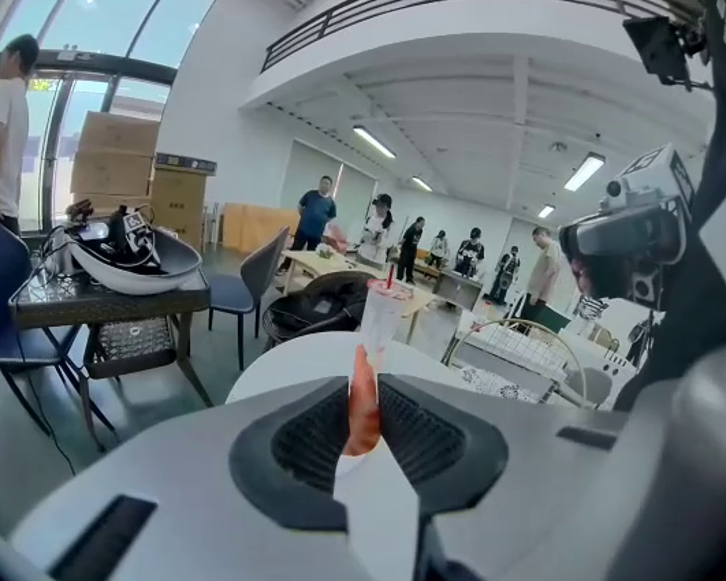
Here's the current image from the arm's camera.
Query: distance camera the point at (371, 460)
In metres, please. Digits only.
Result: 0.24
Query: distance camera the point at (245, 138)
In metres, please. Digits only.
Result: 2.65
Query: What distance is the point at (246, 155) from the camera at in metres? Digits only.
Result: 2.82
Query: the camera and the point at (498, 338) less than 0.84 m apart? (Y/N)
Result: N
Query: Find the distance between the point at (527, 170) and the camera. In metres, please. Digits only.
Result: 2.48
